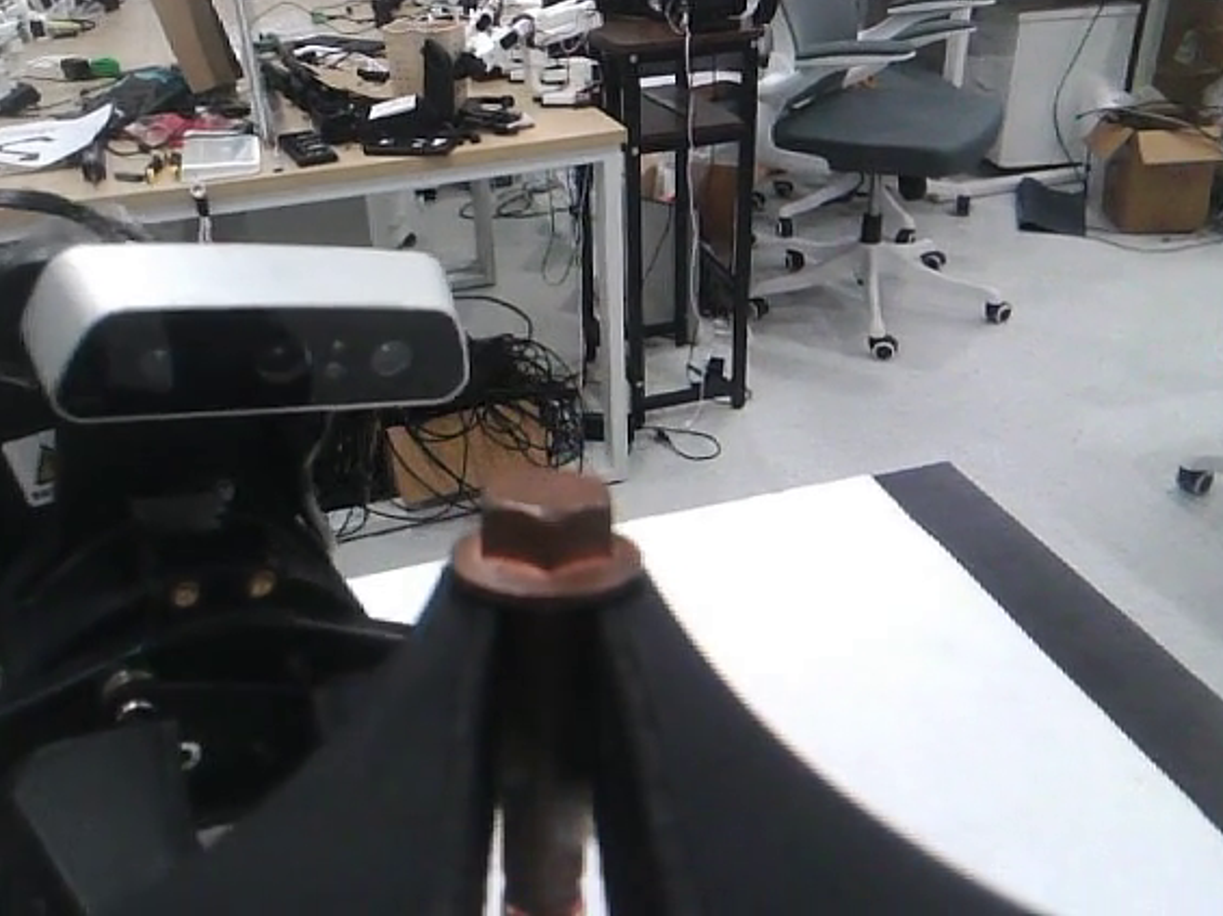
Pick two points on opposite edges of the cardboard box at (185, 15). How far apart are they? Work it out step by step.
Physical size ~ 10.2 cm
Opposite edges: (163, 26), (210, 5)
Apparent size = sqrt((210 - 163)**2 + (26 - 5)**2) = 51 px
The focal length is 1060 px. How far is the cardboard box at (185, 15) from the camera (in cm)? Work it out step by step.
Distance = focal length * physical size / apparent size = 1060 * 10.2 / 51 = 212.0 cm
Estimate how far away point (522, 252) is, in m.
3.156
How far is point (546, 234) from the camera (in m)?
3.265
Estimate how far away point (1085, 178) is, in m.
3.232
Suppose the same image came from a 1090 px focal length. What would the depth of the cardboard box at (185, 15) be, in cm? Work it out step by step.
Distance = focal length * physical size / apparent size = 1090 * 10.2 / 51 = 218.0 cm
